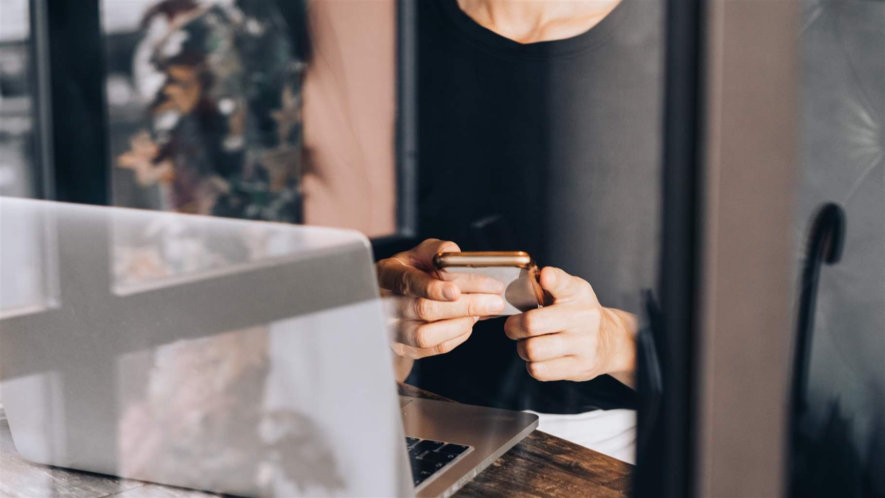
Where along the depth axis is the smartphone, counting from the camera (inches)? A rough figure will do.
31
